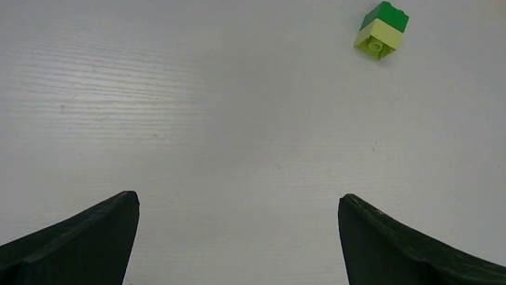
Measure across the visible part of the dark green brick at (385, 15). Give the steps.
Real span ≈ 3.9 cm
Edges: (366, 14), (408, 17)
Span in pixels = √((408 − 366)² + (17 − 14)²) = 42 px
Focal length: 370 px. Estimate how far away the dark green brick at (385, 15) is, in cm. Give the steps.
Depth = focal length × real span / span in pixels = 370 × 3.9 / 42 = 34.4 cm
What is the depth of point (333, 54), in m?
0.359
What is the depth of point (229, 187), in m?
0.320
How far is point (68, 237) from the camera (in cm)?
9.5
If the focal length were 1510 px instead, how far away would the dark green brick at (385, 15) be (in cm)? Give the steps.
Depth = focal length × real span / span in pixels = 1510 × 3.9 / 42 = 140.2 cm
